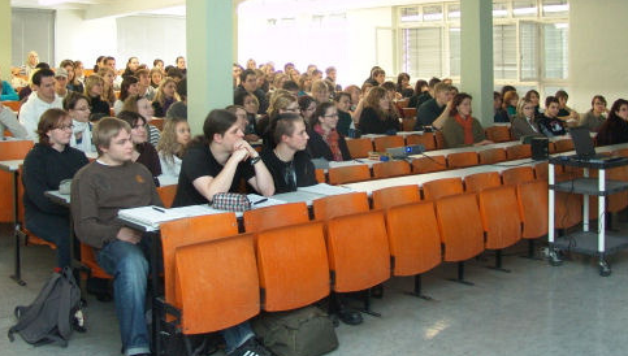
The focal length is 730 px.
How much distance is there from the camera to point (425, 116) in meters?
9.41

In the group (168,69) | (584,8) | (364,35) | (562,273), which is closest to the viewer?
(562,273)

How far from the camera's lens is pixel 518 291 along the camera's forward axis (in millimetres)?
4969

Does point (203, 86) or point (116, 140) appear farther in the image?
point (203, 86)

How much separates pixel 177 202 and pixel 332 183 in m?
1.62

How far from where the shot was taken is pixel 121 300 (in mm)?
3549

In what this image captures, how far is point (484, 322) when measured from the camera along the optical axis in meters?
4.32

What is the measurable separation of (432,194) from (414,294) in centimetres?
72

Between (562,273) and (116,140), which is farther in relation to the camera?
(562,273)

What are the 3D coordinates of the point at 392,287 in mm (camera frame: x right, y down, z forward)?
(538, 757, 5026)

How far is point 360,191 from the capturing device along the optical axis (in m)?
4.64

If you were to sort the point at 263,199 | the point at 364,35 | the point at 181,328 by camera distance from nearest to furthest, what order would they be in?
the point at 181,328
the point at 263,199
the point at 364,35

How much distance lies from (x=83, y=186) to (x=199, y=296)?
3.15 ft

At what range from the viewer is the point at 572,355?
3.84 metres

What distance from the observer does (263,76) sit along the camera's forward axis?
38.8ft

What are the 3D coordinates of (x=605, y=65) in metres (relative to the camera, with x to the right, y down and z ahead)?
(6.16, -2.38, 15.41)

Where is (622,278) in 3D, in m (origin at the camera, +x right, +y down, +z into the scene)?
(2.24, 0.73, 5.32)

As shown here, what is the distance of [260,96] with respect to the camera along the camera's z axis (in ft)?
33.7

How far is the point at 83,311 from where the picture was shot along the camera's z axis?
4500mm

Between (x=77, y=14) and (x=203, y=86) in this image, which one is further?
(x=77, y=14)

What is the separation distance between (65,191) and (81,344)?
3.31ft

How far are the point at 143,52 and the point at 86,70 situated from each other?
14.4 feet

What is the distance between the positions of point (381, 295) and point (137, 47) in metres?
18.4
